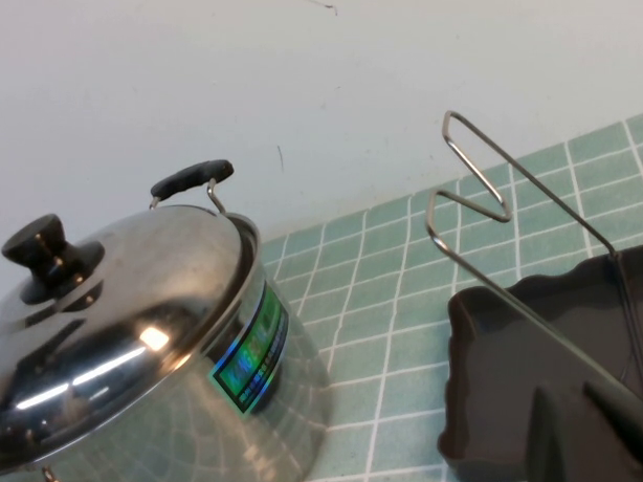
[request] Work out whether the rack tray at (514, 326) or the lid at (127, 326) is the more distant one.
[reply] The rack tray
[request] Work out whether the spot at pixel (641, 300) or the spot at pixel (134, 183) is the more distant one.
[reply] The spot at pixel (134, 183)
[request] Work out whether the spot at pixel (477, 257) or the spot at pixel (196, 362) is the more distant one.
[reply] The spot at pixel (477, 257)
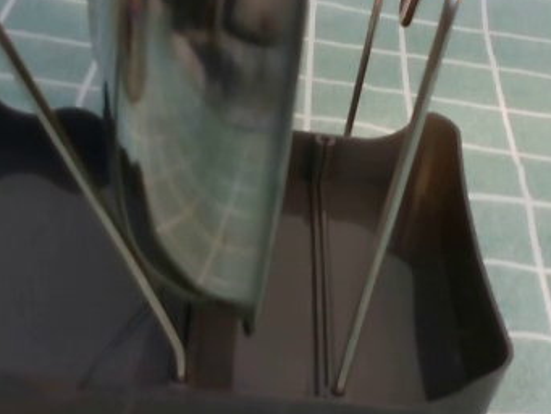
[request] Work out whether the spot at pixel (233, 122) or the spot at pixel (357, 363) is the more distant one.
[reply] The spot at pixel (357, 363)
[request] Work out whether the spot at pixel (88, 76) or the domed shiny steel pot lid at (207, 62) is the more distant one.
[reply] The spot at pixel (88, 76)
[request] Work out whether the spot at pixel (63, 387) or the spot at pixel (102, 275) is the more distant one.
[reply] The spot at pixel (102, 275)
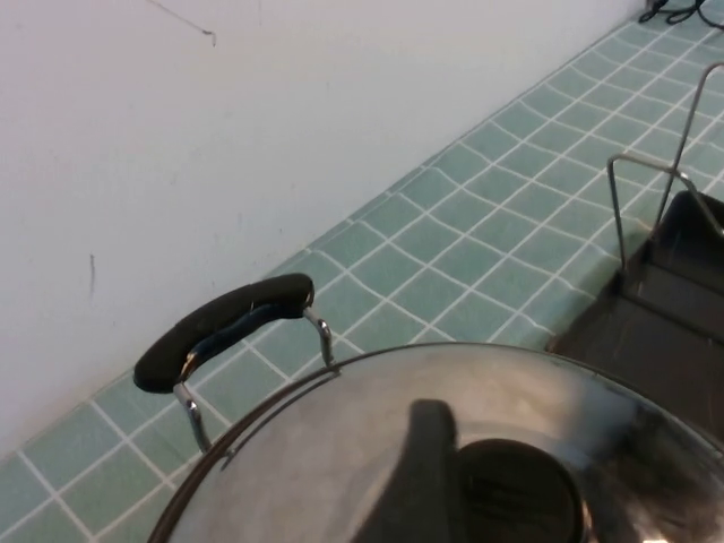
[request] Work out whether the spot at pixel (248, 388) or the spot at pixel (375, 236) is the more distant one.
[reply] The spot at pixel (375, 236)
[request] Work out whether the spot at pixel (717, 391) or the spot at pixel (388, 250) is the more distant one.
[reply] The spot at pixel (388, 250)
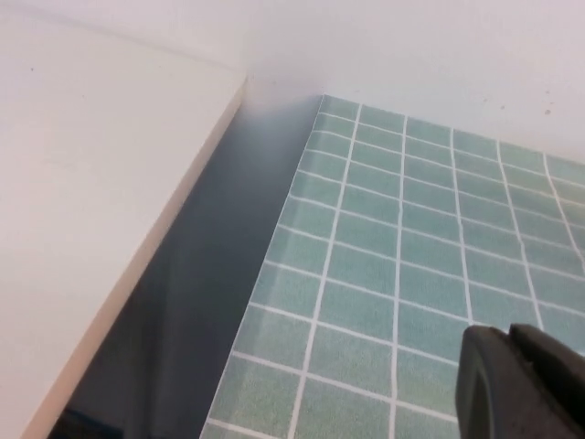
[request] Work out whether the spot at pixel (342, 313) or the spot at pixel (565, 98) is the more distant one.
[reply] The spot at pixel (565, 98)
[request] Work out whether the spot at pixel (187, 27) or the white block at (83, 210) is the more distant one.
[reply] The spot at pixel (187, 27)
